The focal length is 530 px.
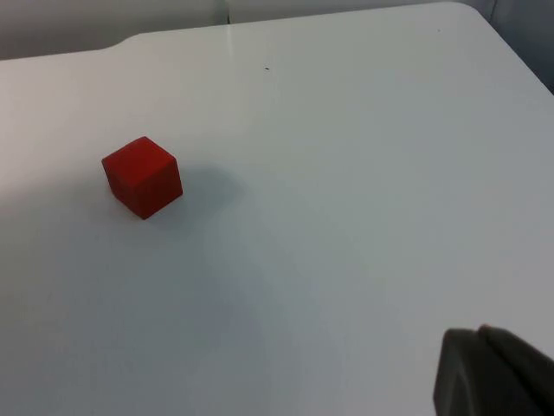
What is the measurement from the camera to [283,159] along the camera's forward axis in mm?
564

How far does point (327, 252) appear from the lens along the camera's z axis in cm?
48.1

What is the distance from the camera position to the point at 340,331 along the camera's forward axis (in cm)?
42.9

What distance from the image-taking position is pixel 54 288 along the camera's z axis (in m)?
0.46

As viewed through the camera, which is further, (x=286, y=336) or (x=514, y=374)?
(x=286, y=336)

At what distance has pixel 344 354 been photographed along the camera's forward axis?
1.364ft

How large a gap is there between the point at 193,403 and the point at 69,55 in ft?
1.67

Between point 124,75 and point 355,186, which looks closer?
point 355,186

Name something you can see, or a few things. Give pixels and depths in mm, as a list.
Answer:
- red cube (143, 176): 477 mm

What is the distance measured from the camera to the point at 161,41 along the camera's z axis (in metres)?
0.72

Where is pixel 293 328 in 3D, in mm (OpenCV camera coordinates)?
(15, 86, 431)

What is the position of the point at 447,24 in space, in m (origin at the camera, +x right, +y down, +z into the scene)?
(0.237, -0.275, 0.739)

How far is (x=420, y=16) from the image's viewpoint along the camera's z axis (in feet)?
2.47

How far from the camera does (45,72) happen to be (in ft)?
2.20

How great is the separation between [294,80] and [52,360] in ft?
1.39

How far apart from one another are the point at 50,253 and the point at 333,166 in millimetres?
289

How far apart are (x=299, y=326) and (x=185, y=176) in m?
0.21

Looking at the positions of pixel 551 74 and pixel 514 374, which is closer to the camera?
pixel 514 374
